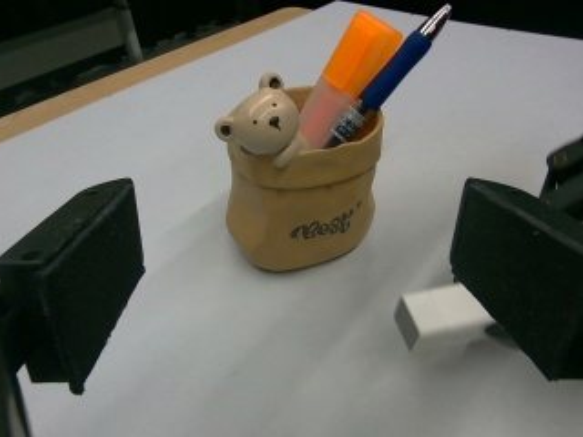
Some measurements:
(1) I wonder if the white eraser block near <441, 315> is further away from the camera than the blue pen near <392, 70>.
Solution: No
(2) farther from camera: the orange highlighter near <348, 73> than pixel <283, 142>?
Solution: Yes
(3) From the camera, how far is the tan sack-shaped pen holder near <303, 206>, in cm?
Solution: The tan sack-shaped pen holder near <303, 206> sits about 19.2 cm away.
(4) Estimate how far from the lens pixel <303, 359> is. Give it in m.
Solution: Close to 0.187 m.
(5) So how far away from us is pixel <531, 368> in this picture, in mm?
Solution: Close to 183 mm.
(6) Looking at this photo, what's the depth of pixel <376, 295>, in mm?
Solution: I'd estimate 214 mm.
